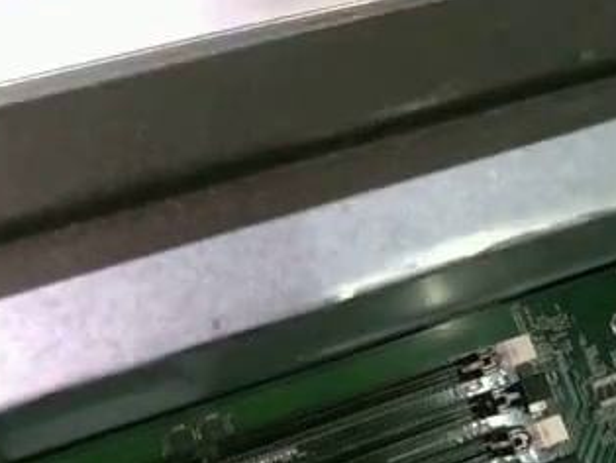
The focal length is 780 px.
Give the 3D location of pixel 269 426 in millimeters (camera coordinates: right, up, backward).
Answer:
(-10, -49, -193)

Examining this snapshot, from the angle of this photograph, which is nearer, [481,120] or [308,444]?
[481,120]

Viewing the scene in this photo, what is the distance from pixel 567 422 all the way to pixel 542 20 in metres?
0.170

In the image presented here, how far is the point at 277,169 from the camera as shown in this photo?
0.053 meters

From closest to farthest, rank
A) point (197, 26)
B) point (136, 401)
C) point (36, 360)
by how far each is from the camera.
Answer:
point (36, 360), point (136, 401), point (197, 26)

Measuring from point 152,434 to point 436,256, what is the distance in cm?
15.2

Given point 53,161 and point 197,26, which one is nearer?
point 53,161

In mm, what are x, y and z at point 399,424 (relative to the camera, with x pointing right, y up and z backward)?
(23, -49, -196)

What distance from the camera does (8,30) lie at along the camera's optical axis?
0.240 m

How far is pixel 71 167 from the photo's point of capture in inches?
1.95

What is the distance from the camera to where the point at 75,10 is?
245mm

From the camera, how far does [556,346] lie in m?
0.210

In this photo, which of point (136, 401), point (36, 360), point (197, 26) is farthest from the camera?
point (197, 26)

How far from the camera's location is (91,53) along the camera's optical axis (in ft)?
0.790

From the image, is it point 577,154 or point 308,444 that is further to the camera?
point 308,444

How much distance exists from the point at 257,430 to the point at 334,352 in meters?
0.027

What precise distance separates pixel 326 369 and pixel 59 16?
138 mm

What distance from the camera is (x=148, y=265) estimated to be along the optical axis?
0.050 metres

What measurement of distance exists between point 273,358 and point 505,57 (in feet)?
0.417

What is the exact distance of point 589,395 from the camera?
207 mm

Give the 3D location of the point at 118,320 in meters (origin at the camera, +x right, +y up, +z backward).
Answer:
(-0.012, -0.006, -0.048)

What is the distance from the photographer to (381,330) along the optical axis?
19.4 cm

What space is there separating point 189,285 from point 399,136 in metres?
0.018
